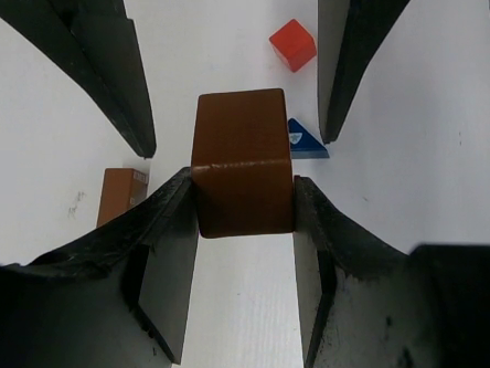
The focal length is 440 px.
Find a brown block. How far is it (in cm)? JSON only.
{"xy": [243, 174], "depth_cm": 12.9}
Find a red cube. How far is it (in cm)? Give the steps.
Location: (294, 44)
Edge pixels: (281, 29), (308, 61)
Size in pixels = sqrt((308 - 281)**2 + (61 - 29)**2) = 42 px
Physical size ~ 3.8 cm
Distance from the camera = focal length * physical size / size in pixels = 440 * 3.8 / 42 = 39.8 cm
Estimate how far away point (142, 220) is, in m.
0.099
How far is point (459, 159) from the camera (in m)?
0.346
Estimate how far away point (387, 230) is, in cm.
34.4
